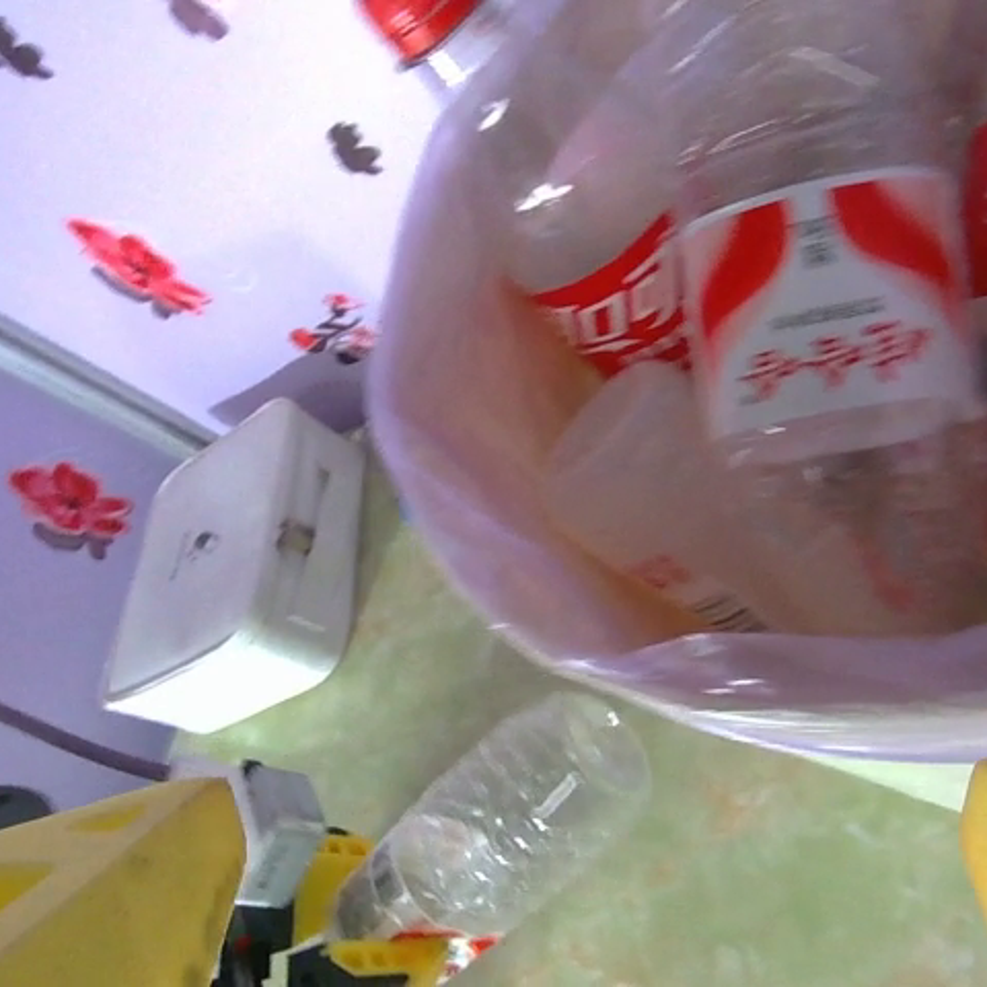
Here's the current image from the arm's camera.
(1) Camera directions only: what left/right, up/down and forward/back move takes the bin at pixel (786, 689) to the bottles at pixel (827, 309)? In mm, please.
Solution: right by 22 millimetres, up by 63 millimetres, forward by 54 millimetres
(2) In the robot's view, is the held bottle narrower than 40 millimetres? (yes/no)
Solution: no
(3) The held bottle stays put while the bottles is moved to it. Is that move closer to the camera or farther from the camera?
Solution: farther
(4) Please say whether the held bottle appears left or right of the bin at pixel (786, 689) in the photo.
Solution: left
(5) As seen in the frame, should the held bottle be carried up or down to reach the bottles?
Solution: up
